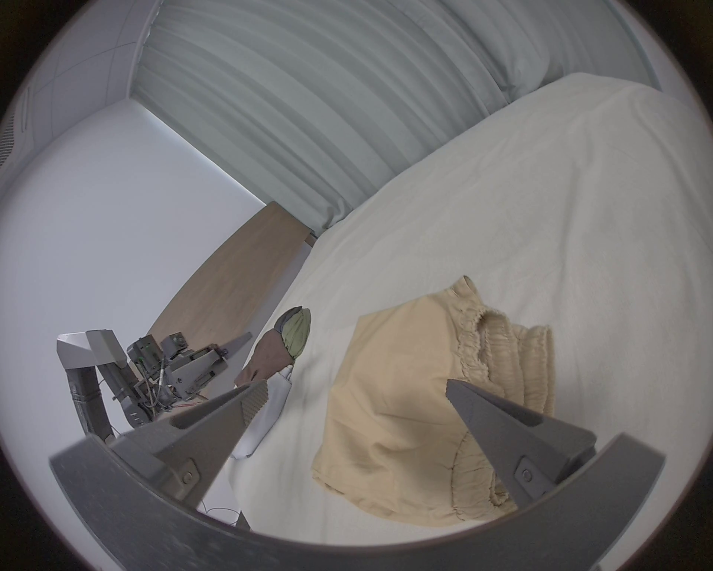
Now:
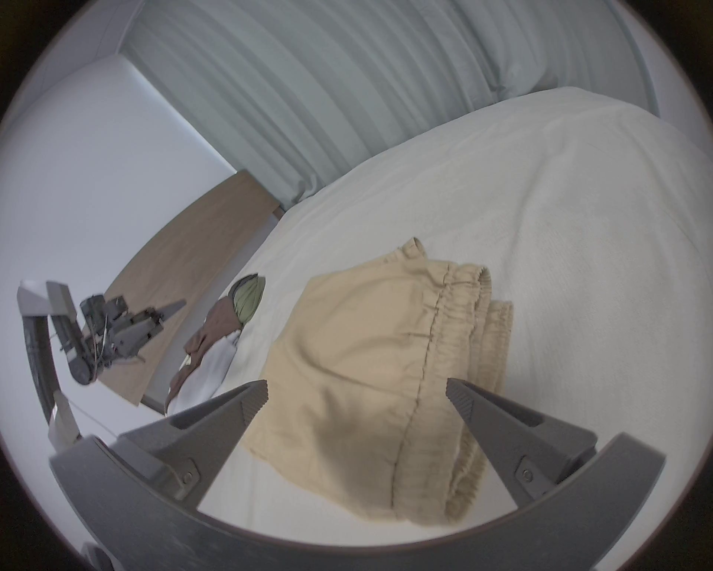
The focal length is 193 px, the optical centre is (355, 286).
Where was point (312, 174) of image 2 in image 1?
[339, 199]
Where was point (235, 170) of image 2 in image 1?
[264, 203]
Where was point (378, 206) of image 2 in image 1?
[417, 235]
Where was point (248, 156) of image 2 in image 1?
[275, 188]
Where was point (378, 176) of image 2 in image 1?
[408, 199]
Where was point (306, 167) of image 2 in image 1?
[332, 193]
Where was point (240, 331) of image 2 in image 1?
[292, 366]
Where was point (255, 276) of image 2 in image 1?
[300, 309]
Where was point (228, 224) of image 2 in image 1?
[264, 256]
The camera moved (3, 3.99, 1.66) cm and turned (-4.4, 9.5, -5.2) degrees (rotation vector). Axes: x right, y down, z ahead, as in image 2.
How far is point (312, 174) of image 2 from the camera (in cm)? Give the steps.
Match in image 1: (339, 199)
Lens distortion: too large to triangulate
Estimated depth ≈ 115.9 cm
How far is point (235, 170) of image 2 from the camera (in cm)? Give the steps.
Match in image 1: (264, 203)
Lens distortion: too large to triangulate
Estimated depth ≈ 112.9 cm
